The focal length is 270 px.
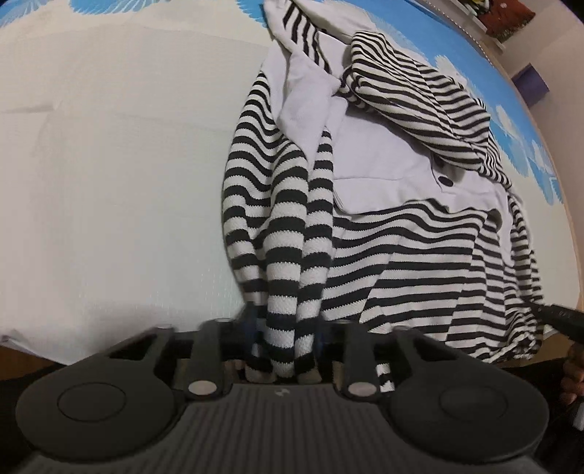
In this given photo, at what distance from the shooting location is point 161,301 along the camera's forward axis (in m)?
0.16

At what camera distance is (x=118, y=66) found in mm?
194

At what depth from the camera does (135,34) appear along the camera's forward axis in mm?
211

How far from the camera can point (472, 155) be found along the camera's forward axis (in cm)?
23.9

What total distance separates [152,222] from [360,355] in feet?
0.52

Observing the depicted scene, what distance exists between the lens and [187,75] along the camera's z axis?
214mm

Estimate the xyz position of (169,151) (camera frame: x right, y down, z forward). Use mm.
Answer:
(-91, -73, 190)

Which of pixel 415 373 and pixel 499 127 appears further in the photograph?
pixel 499 127

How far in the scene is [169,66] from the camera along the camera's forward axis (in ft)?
0.69

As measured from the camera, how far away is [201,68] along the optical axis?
222 millimetres

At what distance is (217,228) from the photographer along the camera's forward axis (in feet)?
0.61

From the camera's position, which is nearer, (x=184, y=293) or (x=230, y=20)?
(x=184, y=293)

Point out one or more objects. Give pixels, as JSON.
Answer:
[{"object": "white collared shirt panel", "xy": [383, 233]}]

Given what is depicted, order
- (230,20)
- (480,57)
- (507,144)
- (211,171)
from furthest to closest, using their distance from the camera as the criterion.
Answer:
1. (480,57)
2. (507,144)
3. (230,20)
4. (211,171)

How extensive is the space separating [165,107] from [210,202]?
0.10m

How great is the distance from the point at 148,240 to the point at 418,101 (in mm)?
310

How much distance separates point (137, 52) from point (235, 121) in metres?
0.16

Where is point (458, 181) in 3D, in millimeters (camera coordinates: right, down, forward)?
(210, -79, 278)
